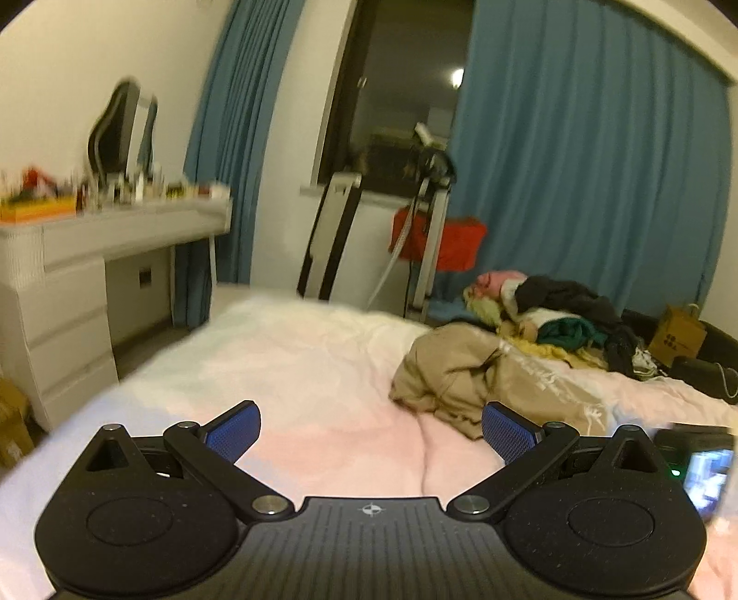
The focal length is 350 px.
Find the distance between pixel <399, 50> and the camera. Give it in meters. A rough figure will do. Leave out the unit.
1.7
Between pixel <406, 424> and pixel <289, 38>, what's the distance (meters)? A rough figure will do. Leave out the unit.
2.5
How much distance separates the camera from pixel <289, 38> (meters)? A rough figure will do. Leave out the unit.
1.6
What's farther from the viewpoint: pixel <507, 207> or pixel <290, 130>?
pixel <290, 130>
